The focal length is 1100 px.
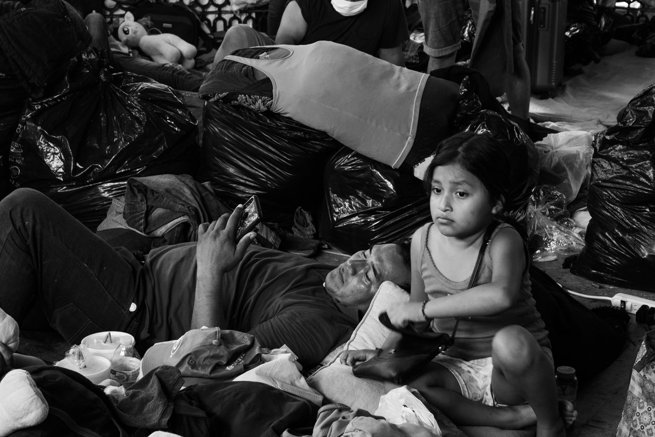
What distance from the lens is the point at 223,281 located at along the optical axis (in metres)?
3.68

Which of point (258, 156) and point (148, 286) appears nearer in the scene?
point (148, 286)

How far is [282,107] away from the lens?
4647 mm

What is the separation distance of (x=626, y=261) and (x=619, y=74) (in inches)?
198

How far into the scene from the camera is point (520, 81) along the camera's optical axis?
19.8 feet

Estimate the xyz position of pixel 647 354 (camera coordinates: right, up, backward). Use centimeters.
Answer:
(95, -40, -322)

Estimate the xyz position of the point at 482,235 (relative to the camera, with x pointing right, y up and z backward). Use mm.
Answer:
(458, -49, -3225)

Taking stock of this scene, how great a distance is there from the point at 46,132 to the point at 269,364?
87.6 inches

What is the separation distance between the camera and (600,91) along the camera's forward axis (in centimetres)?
846

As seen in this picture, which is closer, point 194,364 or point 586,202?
point 194,364

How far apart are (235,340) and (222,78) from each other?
73.7 inches

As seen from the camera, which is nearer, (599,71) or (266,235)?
(266,235)

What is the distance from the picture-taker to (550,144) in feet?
17.4

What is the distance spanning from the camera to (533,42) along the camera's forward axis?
26.6 ft

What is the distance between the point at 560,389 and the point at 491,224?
0.59 m

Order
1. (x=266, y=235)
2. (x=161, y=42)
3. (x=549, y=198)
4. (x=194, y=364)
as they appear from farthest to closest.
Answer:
(x=161, y=42)
(x=549, y=198)
(x=266, y=235)
(x=194, y=364)

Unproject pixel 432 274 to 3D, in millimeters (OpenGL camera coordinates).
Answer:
(315, -169, -3289)

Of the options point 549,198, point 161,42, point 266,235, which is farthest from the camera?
point 161,42

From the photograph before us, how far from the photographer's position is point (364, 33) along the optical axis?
579 cm

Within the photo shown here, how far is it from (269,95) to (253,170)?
33 centimetres

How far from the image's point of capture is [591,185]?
14.9 ft

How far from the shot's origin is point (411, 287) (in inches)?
133

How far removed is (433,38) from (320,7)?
68 centimetres
